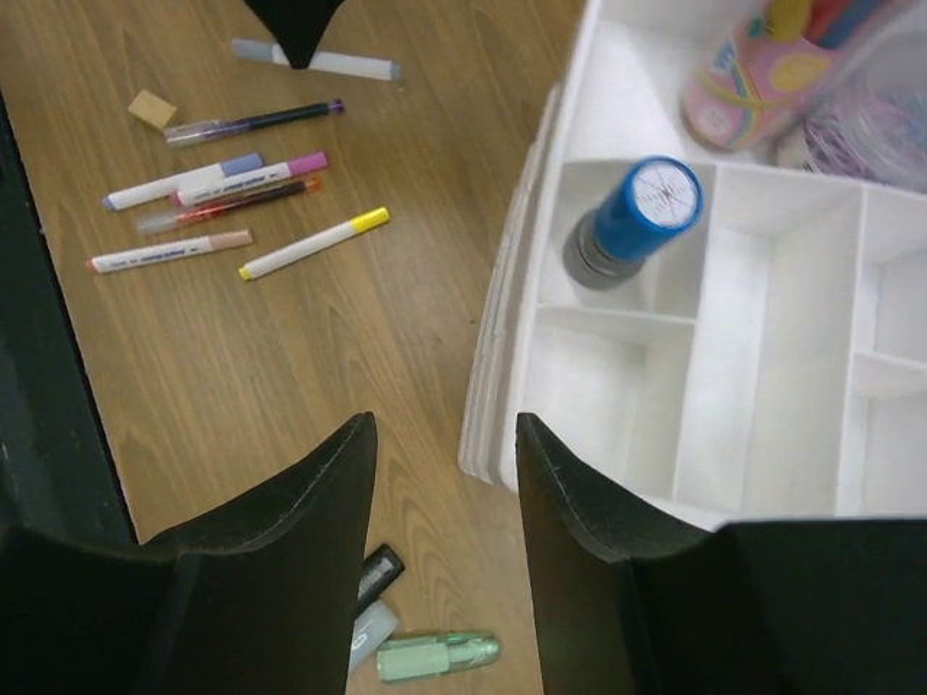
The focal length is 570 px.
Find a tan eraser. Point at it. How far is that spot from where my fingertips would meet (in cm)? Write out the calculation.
Where the fingertips would meet: at (444, 426), depth ≈ 14.9 cm
Tan eraser: at (147, 107), depth ≈ 44.3 cm
Ahead = object depth - fingertip depth = 44.3 - 14.9 = 29.4 cm
Right of the fingertips ≈ -24.6 cm
Down from the fingertips ≈ -21.1 cm
Straight-line distance = √(ahead² + right² + down²) = √(29.4² + (-24.6)² + (-21.1)²) = 43.8 cm
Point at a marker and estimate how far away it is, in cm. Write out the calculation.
Pixel: (374, 217)
Opposite edges: (241, 274), (388, 212)
Apparent size = √((388 - 241)² + (274 - 212)²) = 160 px
Real size ≈ 12.2 cm
Distance from the camera = focal length · real size / apparent size = 570 · 12.2 / 160 = 43.5 cm
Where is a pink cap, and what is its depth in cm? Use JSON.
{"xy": [316, 159], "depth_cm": 45.0}
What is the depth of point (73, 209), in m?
0.44
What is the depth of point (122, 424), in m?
0.41
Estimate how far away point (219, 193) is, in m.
0.44
